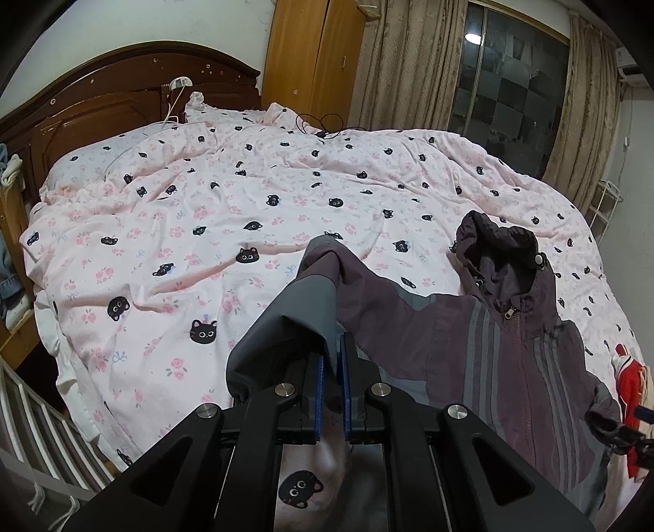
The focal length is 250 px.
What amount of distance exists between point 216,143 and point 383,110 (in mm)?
1527

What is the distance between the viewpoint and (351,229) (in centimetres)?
44.7

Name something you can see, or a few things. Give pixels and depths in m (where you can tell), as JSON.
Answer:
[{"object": "headboard", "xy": [102, 94]}, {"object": "purple-and-grey jacket", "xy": [482, 336], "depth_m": 0.238}, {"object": "pink cat-print duvet", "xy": [204, 229], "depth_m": 0.378}]

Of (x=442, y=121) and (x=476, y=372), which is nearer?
(x=476, y=372)

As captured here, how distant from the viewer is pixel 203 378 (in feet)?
0.582

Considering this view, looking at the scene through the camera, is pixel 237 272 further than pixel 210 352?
Yes

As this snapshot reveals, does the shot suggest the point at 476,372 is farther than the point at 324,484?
Yes

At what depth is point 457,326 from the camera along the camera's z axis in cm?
24.3

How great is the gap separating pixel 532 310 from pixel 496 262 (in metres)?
0.132

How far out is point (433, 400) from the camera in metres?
0.175

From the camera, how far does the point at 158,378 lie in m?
0.164

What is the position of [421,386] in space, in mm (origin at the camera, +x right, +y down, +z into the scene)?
(78, 92, 184)

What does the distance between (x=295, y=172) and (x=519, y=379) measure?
709 mm

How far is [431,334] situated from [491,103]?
85.66 inches

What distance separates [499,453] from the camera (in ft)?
0.140

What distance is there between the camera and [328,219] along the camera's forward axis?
451mm

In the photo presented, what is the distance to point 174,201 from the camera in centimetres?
38.4

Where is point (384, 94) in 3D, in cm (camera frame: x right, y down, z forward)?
(45.9, -146.8, 160.7)
